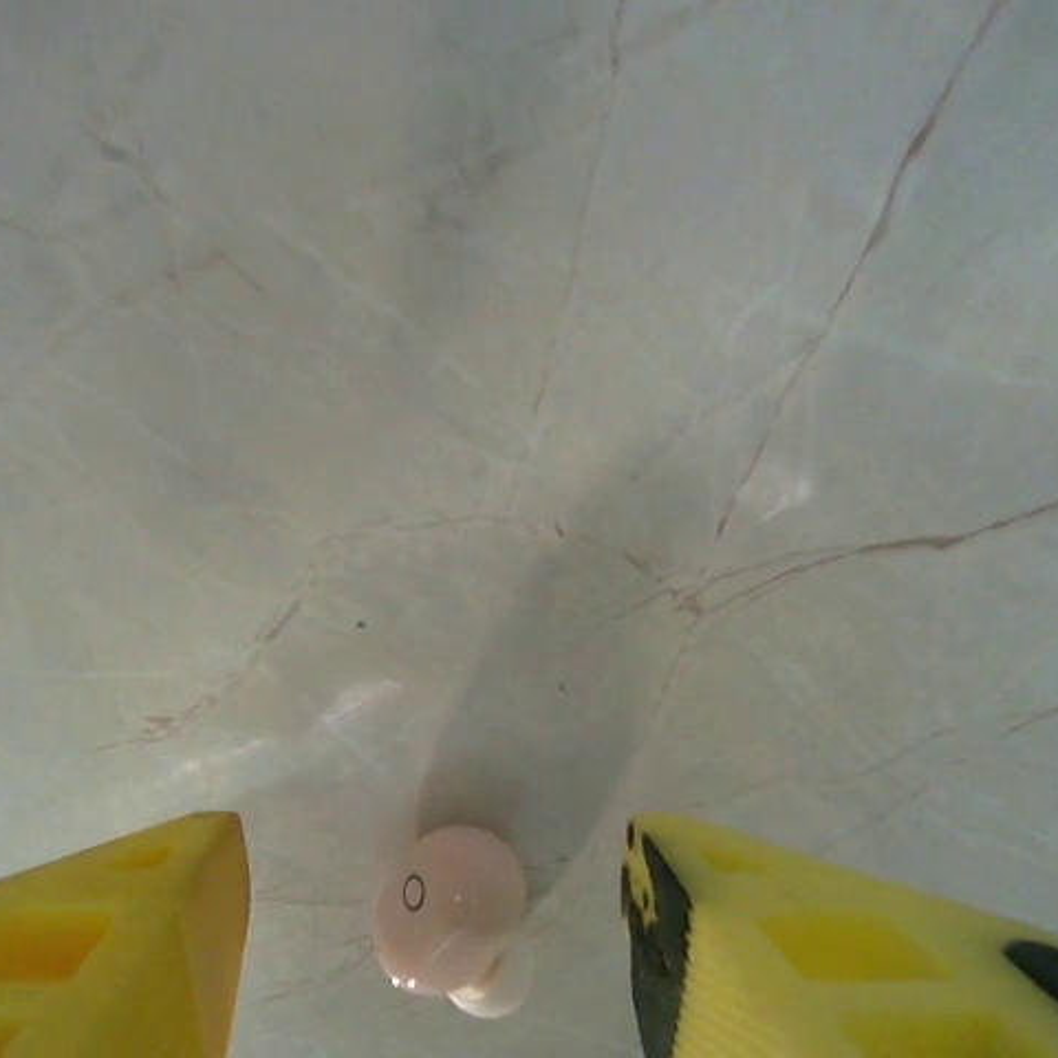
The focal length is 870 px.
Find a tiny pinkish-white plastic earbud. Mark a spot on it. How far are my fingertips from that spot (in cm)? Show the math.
Where the fingertips would meet: pixel (435, 858), depth: about 9.3 cm
Tiny pinkish-white plastic earbud: pixel (448, 909), depth: about 10.5 cm
Ahead = object depth - fingertip depth = 10.5 - 9.3 = 1.2 cm
Right of the fingertips: about 0.2 cm
Down from the fingertips: about 1.1 cm
Distance = sqrt(ahead^2 + right^2 + down^2) = sqrt(1.2^2 + 0.2^2 + 1.1^2) = 1.6 cm
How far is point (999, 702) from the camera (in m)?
0.103
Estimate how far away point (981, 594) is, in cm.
9.8
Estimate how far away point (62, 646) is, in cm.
10.2
